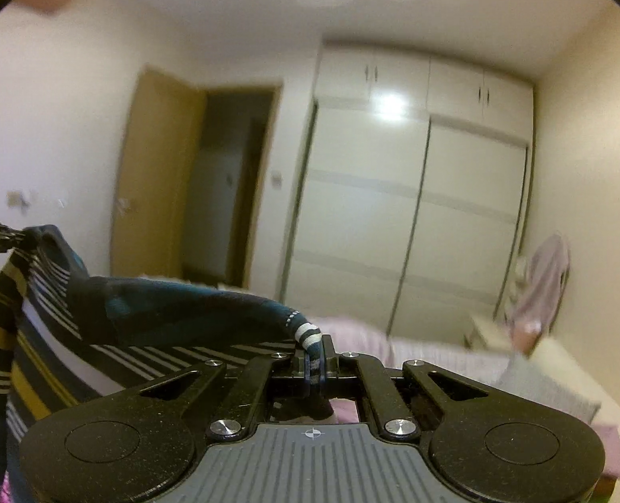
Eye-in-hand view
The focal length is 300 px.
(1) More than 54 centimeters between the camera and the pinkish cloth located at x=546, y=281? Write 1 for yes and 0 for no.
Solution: 1
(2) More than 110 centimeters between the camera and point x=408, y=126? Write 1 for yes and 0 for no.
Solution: 1
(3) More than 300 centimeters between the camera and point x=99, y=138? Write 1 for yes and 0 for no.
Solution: 0
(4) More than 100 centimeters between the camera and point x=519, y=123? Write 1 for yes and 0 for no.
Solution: 1
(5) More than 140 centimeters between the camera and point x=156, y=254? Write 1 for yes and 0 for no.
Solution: 1
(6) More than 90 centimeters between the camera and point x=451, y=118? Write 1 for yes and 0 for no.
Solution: 1
